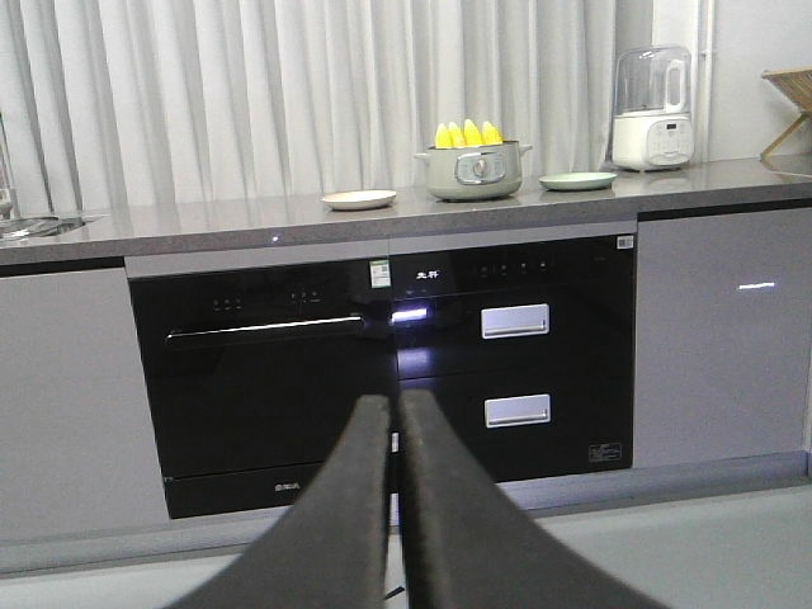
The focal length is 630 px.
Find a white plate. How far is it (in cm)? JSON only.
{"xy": [357, 199], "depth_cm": 165.4}
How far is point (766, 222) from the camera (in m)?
1.51
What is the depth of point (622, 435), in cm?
163.2
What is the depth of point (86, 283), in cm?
139.7
